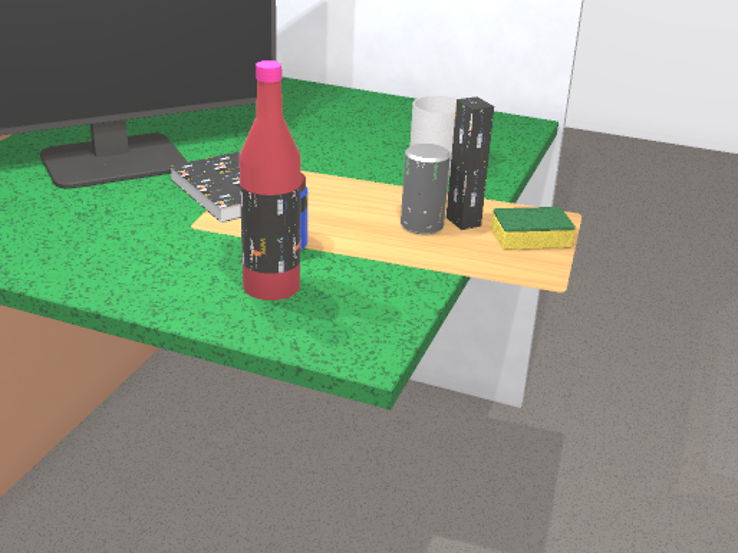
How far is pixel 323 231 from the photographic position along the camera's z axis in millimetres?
1393

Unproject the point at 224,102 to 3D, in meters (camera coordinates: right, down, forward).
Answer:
(-0.251, -0.302, 1.629)

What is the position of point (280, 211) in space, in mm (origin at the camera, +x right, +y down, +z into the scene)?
(-109, -80, 1158)

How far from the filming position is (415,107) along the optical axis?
1.557m

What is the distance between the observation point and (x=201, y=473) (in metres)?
1.957

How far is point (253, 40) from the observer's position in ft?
5.252

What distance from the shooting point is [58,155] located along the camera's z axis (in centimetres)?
157.8

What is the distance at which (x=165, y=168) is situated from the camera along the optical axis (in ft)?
5.083

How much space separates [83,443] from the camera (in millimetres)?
2024

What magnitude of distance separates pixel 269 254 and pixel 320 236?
0.207m

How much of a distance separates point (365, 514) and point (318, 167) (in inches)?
28.25

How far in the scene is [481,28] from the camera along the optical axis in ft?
5.982

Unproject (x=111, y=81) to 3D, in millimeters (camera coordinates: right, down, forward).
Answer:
(-419, -317, 1520)

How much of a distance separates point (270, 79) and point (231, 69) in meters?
0.539

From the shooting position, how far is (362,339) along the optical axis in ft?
3.760
